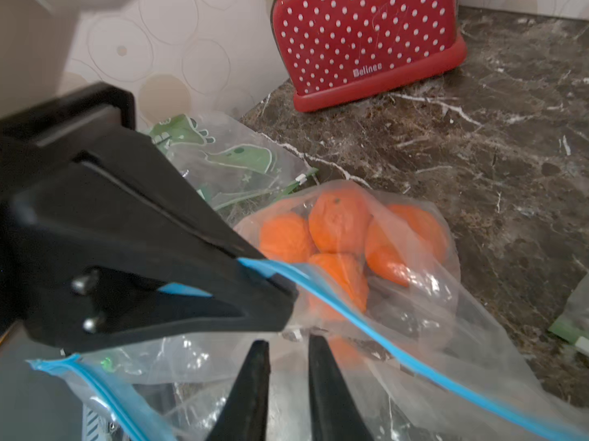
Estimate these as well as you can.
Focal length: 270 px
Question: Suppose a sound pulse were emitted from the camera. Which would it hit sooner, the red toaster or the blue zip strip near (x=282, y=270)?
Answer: The blue zip strip.

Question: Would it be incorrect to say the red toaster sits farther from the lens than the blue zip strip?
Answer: No.

